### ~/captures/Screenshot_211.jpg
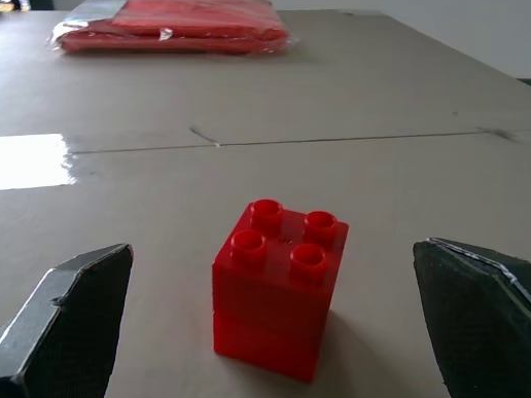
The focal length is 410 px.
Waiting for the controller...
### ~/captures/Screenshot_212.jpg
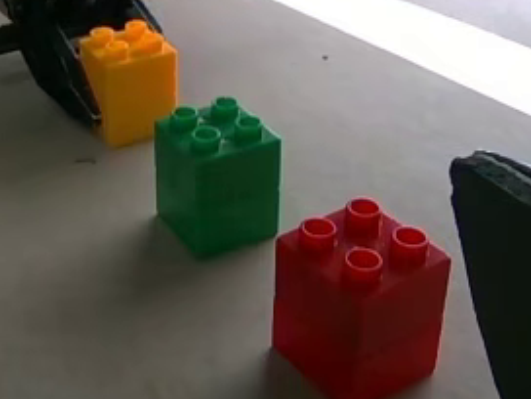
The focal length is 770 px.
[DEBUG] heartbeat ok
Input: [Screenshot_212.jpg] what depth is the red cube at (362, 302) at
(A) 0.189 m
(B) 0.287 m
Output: (A) 0.189 m
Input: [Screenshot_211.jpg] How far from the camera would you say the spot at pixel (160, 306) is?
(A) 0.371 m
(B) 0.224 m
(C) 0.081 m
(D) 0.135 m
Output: (D) 0.135 m
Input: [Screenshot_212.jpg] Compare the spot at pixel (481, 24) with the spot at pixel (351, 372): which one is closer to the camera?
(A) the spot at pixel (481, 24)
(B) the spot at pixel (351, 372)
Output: (B) the spot at pixel (351, 372)
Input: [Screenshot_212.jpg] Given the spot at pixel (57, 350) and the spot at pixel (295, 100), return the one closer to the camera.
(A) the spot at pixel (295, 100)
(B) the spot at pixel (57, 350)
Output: (B) the spot at pixel (57, 350)
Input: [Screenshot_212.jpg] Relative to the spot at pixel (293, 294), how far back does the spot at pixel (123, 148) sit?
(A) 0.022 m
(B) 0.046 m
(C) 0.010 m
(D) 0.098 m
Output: (D) 0.098 m
